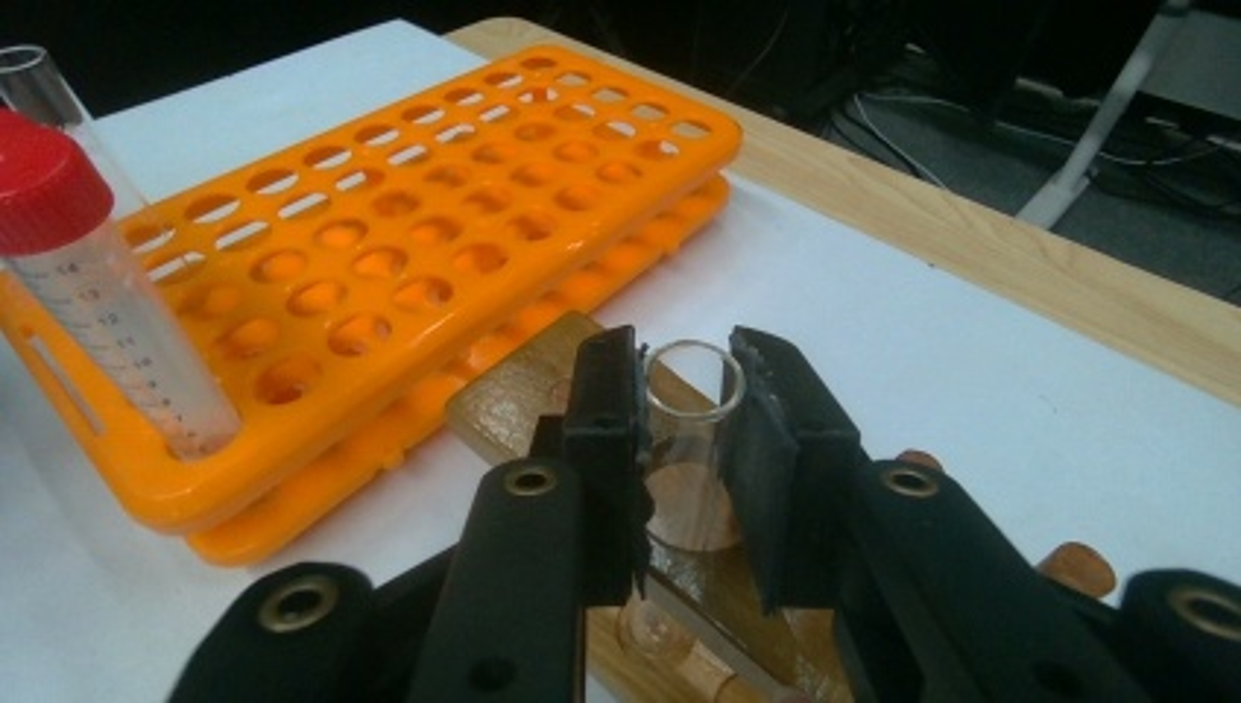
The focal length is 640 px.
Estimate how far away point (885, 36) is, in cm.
169.2
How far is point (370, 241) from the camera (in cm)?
20.7
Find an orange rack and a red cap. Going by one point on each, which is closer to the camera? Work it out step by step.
Orange rack: pixel (364, 265), depth ≈ 20.3 cm
Red cap: pixel (54, 188), depth ≈ 9.8 cm
Depths: 9.8 < 20.3
Answer: red cap
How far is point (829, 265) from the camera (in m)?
0.28
